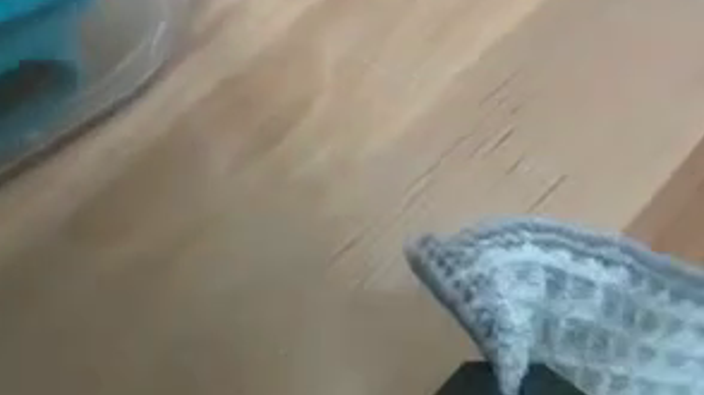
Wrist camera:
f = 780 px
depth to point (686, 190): 153 mm.
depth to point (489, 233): 141 mm.
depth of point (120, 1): 149 mm.
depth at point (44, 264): 131 mm.
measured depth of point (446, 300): 132 mm.
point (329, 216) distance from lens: 141 mm.
